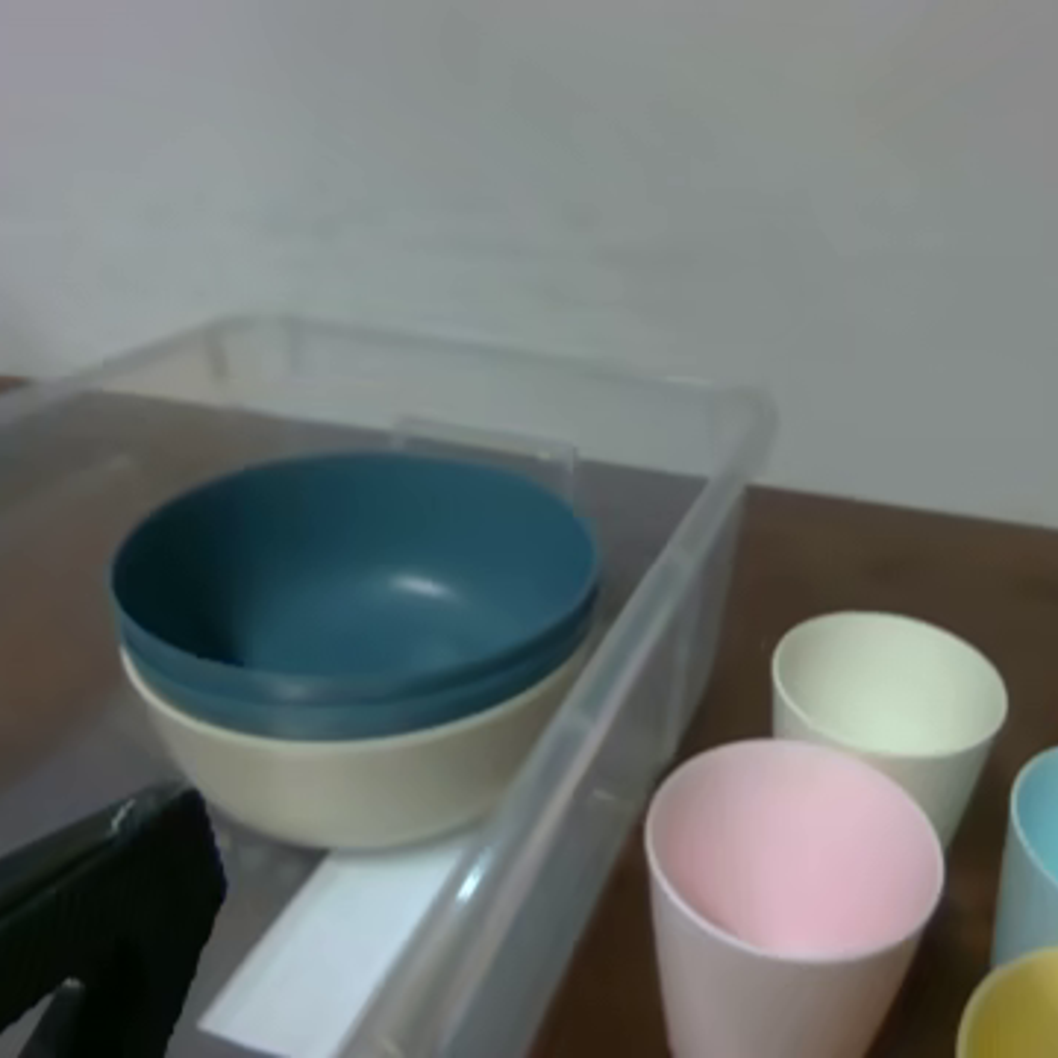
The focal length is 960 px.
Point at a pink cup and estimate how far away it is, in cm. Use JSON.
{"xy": [794, 847], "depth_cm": 28.9}
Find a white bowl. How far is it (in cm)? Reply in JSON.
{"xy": [368, 792], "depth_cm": 29.9}
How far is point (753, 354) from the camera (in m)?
0.609
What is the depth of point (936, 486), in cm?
61.8
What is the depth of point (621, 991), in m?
0.300
